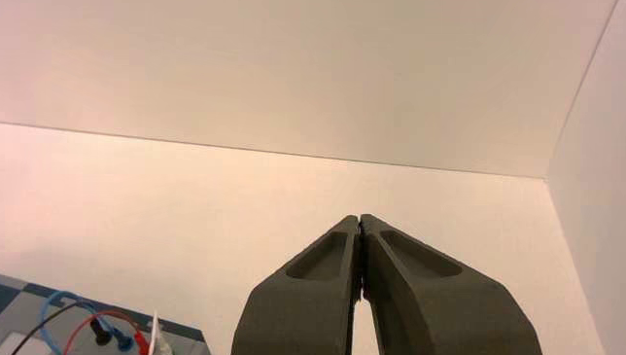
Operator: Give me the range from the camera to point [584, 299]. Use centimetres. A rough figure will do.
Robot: about 51 cm
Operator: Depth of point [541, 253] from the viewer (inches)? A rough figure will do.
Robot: about 22 in
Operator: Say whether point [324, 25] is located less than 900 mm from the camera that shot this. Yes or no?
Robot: yes
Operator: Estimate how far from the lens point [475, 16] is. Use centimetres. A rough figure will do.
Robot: about 52 cm
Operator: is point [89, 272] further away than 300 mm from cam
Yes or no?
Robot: yes
